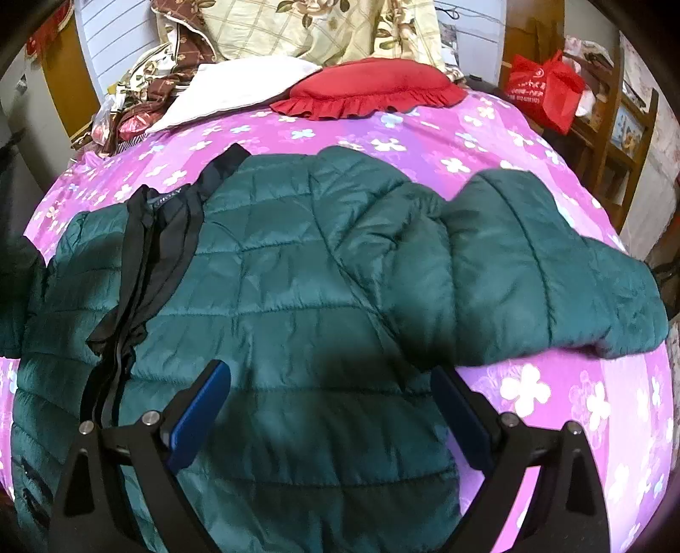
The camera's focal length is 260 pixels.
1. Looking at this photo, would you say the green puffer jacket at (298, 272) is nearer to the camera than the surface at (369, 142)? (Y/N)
Y
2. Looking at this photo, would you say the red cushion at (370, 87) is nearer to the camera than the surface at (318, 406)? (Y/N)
N
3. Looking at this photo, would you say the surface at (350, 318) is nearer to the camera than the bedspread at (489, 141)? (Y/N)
Y
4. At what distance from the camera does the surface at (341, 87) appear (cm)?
35.7cm
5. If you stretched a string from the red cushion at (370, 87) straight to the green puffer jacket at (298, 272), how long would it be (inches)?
16.2in
